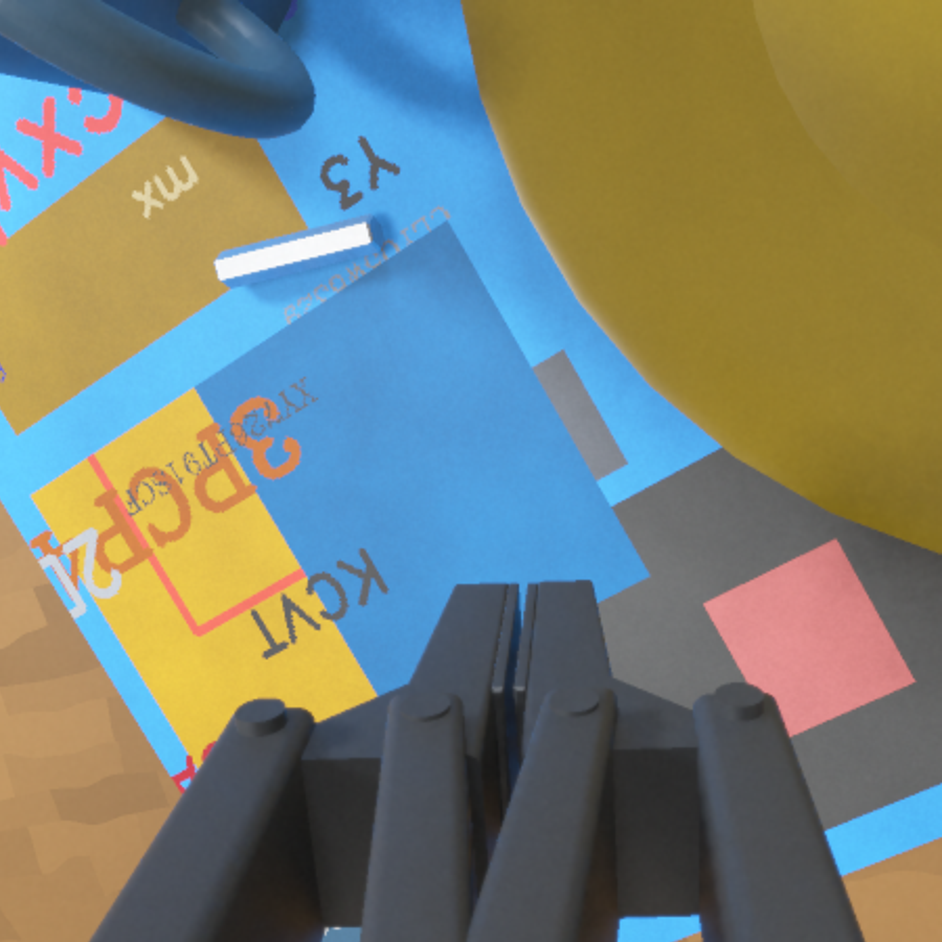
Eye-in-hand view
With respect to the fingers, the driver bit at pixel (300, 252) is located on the left.
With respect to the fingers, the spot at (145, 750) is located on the left.
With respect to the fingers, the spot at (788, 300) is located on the right.
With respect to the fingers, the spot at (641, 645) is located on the right.
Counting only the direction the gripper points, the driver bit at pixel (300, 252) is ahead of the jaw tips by 10 centimetres.
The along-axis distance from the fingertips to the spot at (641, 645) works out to 8 centimetres.
